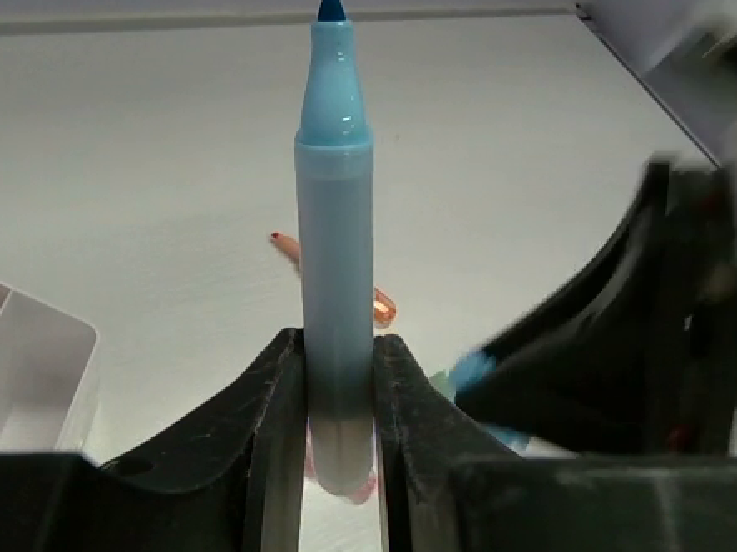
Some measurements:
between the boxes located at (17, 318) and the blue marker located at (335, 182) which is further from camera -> The boxes.
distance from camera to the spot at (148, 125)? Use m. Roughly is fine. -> 0.56 m.
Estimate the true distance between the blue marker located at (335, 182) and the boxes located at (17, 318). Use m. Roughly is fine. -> 0.30 m.
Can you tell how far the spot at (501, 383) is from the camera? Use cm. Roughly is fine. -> 26 cm.
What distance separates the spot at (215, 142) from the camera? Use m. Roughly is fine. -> 0.57 m.
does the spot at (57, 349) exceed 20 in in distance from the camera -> Nope.
